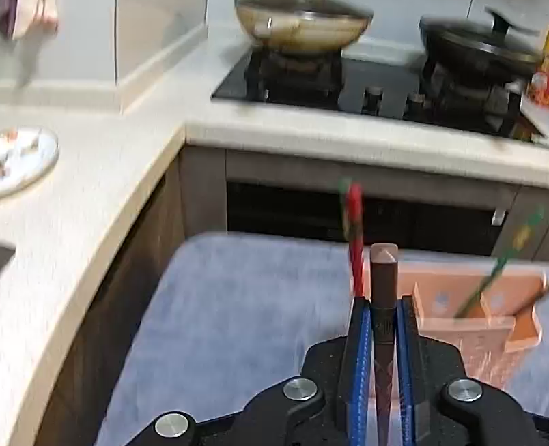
(1) At what distance from the camera does the red chopstick @ [355, 227] appear in cm? Roughly is fine. Digits only.
Solution: 28
(2) Camera-to-brown chopstick @ [384, 302] range in cm? Roughly is fine. Digits only.
Solution: 12
(3) Camera distance of the pink utensil basket @ [491, 322] in cm? Roughly is fine. Digits only.
Solution: 30
(4) What's the distance between the tabletop @ [246, 302] and the pink utensil basket @ [491, 322] in cm? Roughly is fine. Digits only.
Solution: 30
